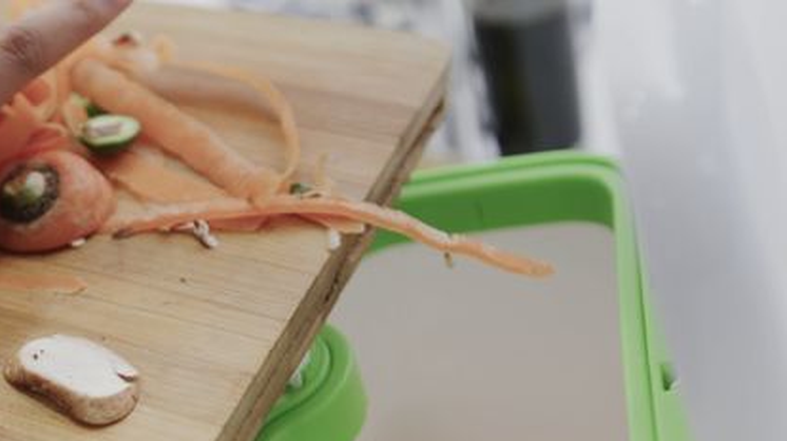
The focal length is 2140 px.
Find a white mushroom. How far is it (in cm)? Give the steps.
Position in the image: (76, 377)
Edges: (14, 356), (137, 398)
Size in the image = √((137 - 14)² + (398 - 356)²) = 130 px
Physical size ≈ 3.7 cm
Depth = focal length · physical size / size in the image = 2140 · 3.7 / 130 = 60.9 cm
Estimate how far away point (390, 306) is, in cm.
76.7
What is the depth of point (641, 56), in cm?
70.6
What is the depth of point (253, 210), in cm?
65.6
